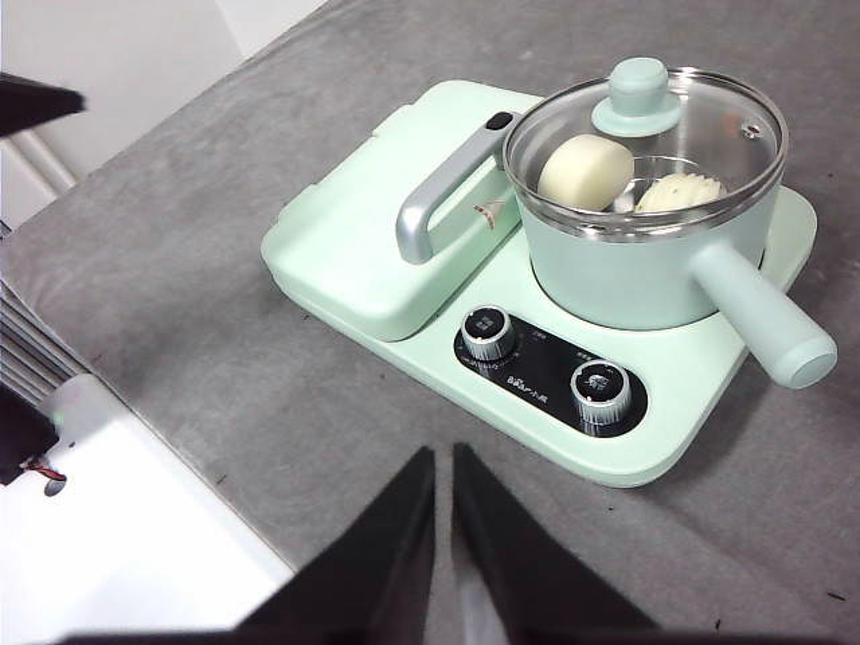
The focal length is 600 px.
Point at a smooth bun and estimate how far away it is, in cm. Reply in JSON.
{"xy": [586, 169], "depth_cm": 39.4}
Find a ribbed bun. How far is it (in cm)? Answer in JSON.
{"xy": [683, 194], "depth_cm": 35.9}
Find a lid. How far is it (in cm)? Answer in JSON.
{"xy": [647, 126], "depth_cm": 33.8}
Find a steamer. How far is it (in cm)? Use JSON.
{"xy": [647, 268], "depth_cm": 33.7}
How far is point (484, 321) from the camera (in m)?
0.39
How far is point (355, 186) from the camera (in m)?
0.49
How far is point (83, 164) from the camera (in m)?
1.34
